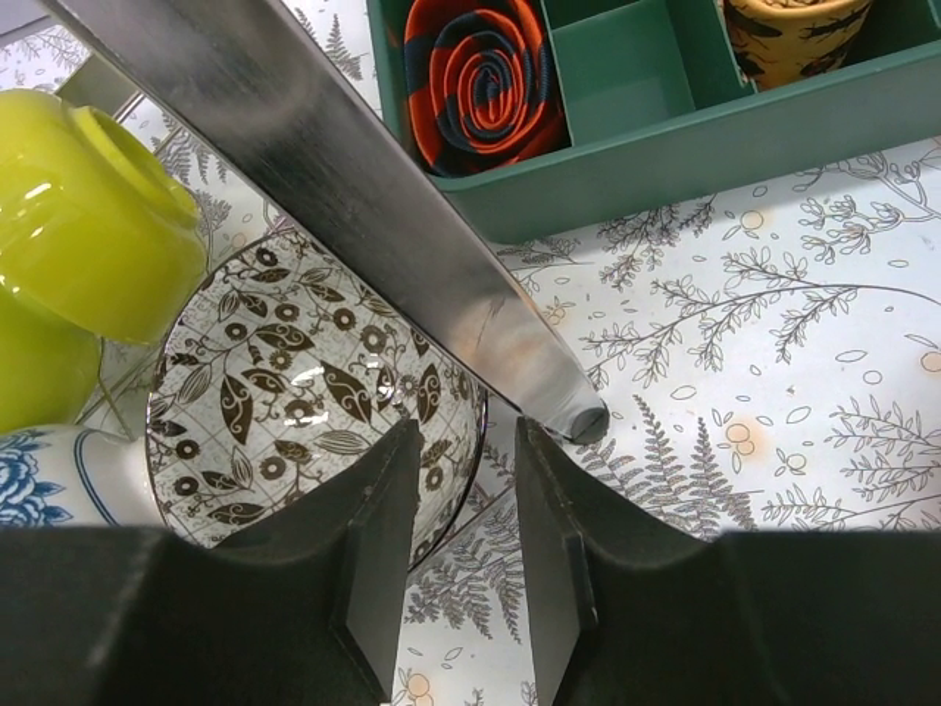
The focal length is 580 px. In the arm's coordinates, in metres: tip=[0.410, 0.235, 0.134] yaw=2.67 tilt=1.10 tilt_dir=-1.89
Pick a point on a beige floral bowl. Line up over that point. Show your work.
Beige floral bowl: at (288, 324)
Going straight down, the gripper lands at: (543, 453)
Error right in the picture ≈ -0.084 m
Error up in the picture ≈ 0.046 m
Picture right, in the arm's axes = (cos(yaw), sin(yaw)) = (cos(2.67), sin(2.67)) = (-0.891, 0.454)
Picture up, in the arm's axes = (-sin(yaw), cos(yaw)) = (-0.454, -0.891)
Move = error right × picture right + error up × picture up = -0.084 × (-0.891, 0.454) + 0.046 × (-0.454, -0.891) = (0.054, -0.079) m
Goal = tip + move = (0.410, 0.235) + (0.054, -0.079) = (0.464, 0.156) m
Distance to move = √(0.054² + (-0.079)²) = 0.096 m
Lined up before moving (within 0.02 m)? 0.096 ≥ 0.02, so no
